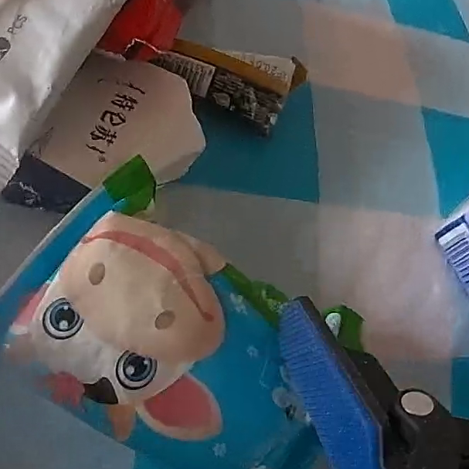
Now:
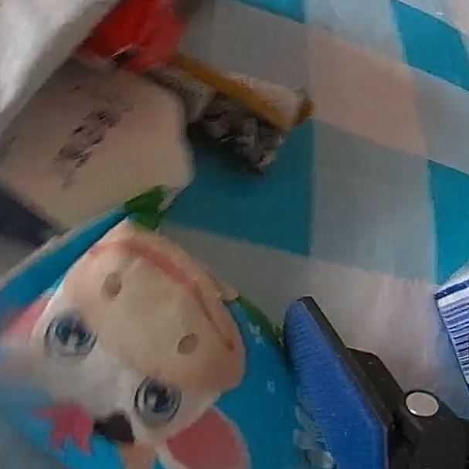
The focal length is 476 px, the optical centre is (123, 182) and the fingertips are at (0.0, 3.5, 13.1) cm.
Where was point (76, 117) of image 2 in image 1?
[101, 104]
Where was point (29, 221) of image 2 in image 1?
[72, 196]
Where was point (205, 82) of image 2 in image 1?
[205, 62]
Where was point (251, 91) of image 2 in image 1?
[248, 65]
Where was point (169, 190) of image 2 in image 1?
[185, 159]
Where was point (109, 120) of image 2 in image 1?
[129, 104]
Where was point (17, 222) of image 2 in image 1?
[61, 199]
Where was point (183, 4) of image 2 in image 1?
out of view
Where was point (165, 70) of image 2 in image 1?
[171, 56]
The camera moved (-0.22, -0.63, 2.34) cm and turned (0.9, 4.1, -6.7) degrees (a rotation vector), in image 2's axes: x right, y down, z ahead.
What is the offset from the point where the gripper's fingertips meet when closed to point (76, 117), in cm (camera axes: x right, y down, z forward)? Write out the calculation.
Match in image 1: (101, 104)
Lens distortion: small
With the camera's turn undone = (101, 104) rotated by (-0.9, -4.1, 6.7) degrees = (76, 107)
Disparity in y = 107 - 117 = -10 px
Pixels from centre = 107 - 182 = -75 px
Depth = (focal length * move down - pixels from centre * move ahead) / disparity = (476 * (-0.63) - (-75) * 2.34) / (-10) = (-299.88 - (-175.5)) / (-10) = -124.38 / (-10) = 12.4 cm
Right of the camera = (x - centre x) * depth / focal length = (76 - 123) * 12.4 / 476 = -1.2 cm
Down from the camera = (y - centre y) * depth / focal length = (117 - 182) * 12.4 / 476 = -1.7 cm
Offset = (right, down, depth) - fingertips = (-1.2, -1.7, 12.4) - (0.0, 3.5, 13.1) = (-1.2, -5.2, -0.7) cm
Between the fingers? no
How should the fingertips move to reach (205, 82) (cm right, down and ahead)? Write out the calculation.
Match in image 1: (205, 62)
Lens distortion: too large to triangulate
Estimated depth ≈ 14.1 cm
Right of the camera ≈ 2.5 cm
Down from the camera ≈ -3.1 cm
Offset = (right, down, depth) - fingertips = (2.5, -3.1, 14.1) - (0.0, 3.5, 13.1) = (2.5, -6.6, 1.0) cm
Between the fingers? no
